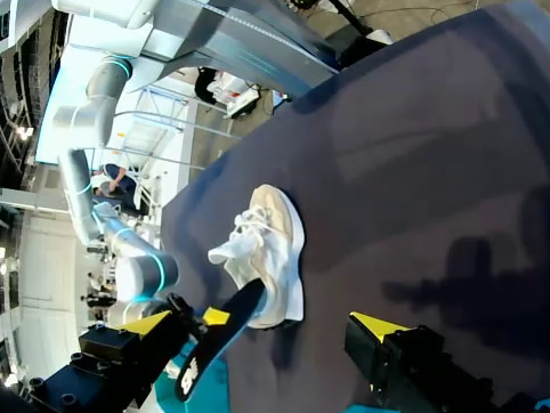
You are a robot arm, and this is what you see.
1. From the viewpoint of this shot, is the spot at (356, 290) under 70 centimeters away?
Yep.
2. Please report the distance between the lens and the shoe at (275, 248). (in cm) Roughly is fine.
43 centimeters.
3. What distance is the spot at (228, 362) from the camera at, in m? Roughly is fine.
0.57 meters.
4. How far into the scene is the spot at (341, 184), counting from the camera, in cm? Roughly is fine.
42 centimeters.
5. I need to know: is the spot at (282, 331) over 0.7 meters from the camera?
Nope.
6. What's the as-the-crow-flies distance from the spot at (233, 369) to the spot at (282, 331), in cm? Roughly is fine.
24 centimeters.
